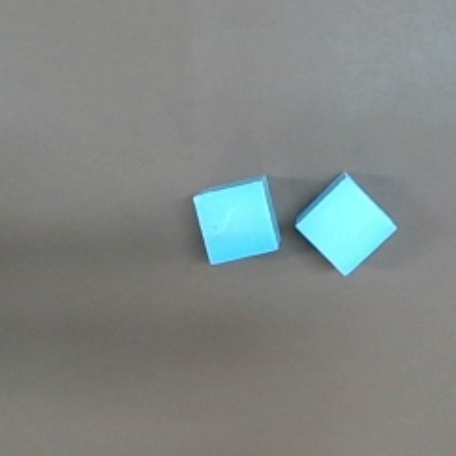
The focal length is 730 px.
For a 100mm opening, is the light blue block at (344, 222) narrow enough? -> Yep.
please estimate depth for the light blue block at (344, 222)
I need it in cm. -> 60.7cm.
